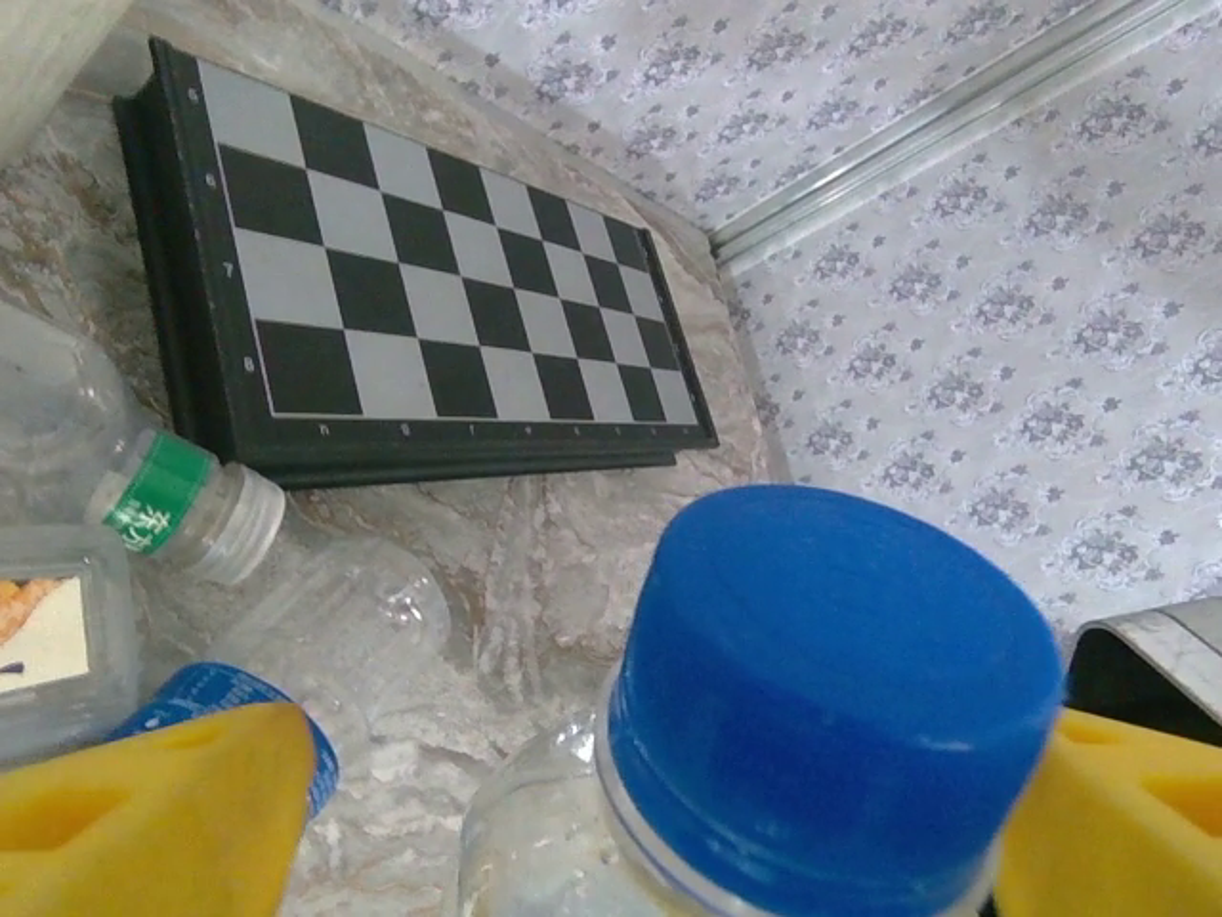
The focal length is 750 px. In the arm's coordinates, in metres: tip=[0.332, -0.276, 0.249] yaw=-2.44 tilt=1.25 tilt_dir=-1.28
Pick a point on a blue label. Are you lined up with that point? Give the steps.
Blue label: pixel (201, 688)
Going straight down, the gripper lands at: (14, 868)
Offset right in the picture ~ 0.016 m
Offset up in the picture ~ 0.045 m
Picture right, in the arm's axes = (cos(yaw), sin(yaw)) = (cos(-2.44), sin(-2.44)) = (-0.764, -0.645)
Picture up, in the arm's axes = (-sin(yaw), cos(yaw)) = (0.645, -0.764)
Move = offset right * picture right + offset up * picture up = 0.016 * (-0.764, -0.645) + 0.045 * (0.645, -0.764) = (0.017, -0.045) m
New position = tip + move = (0.332, -0.276) + (0.017, -0.045) = (0.349, -0.321) m
Length of the move = sqrt(0.017**2 + (-0.045)**2) = 0.048 m
Lined up (within 0.02 m)? 0.048 >= 0.02, so no
